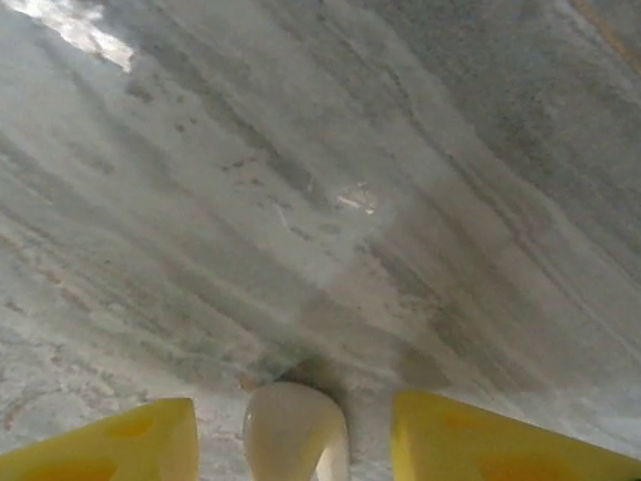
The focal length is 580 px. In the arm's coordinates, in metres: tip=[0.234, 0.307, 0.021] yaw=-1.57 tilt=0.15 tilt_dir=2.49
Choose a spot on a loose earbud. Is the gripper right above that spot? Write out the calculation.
Loose earbud: pixel (290, 444)
Where the gripper would land: (295, 421)
Offset right in the image ≈ -0.001 m
Offset up in the image ≈ -0.003 m
Image right, in the arm's axes = (cos(yaw), sin(yaw)) = (cos(-1.57), sin(-1.57)) = (0.001, -1.000)
Image up, in the arm's axes = (-sin(yaw), cos(yaw)) = (1.000, 0.001)
Move = offset right × image right + offset up × image up = -0.001 × (0.001, -1.000) + (-0.003) × (1.000, 0.001) = (-0.003, 0.001) m
Goal = tip + move = (0.234, 0.307) + (-0.003, 0.001) = (0.231, 0.308) m
Length of the move = √((-0.003)² + 0.001²) = 0.003 m
Lined up (within 0.02 m)? 0.003 < 0.02, so yes
